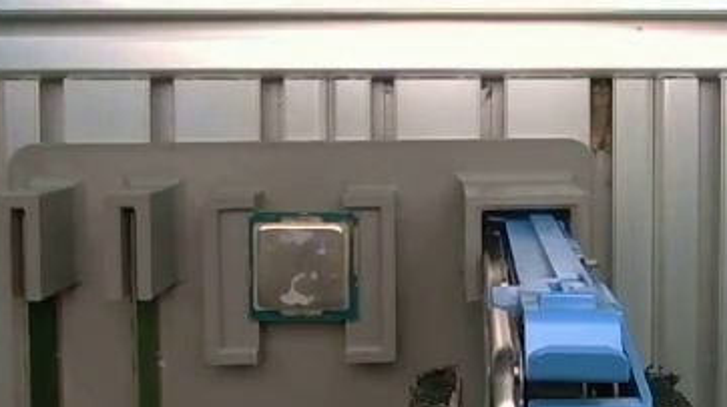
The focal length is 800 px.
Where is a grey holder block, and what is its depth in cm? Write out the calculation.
Location: (374, 333)
Edge pixels: (370, 187), (370, 361)
Span in pixels = 361 - 187 = 174 px
Physical span ≈ 6.0 cm
Depth = focal length * physical span / span in pixels = 800 * 6.0 / 174 = 27.6 cm
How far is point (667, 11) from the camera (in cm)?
28.9
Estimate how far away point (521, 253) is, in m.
0.196
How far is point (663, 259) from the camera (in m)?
0.291
